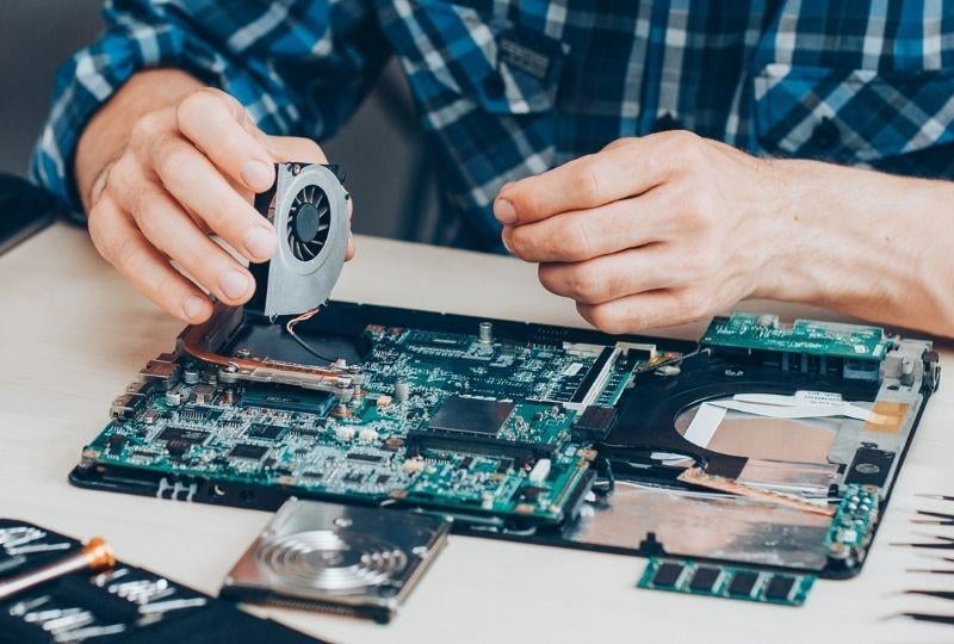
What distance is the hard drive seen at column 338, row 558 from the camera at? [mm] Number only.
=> 842
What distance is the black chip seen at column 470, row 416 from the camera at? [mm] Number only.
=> 937
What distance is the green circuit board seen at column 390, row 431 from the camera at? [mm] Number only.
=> 933
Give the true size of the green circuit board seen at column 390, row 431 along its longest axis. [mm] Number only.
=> 230
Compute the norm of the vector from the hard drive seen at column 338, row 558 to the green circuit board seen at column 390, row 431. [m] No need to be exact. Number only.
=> 0.10
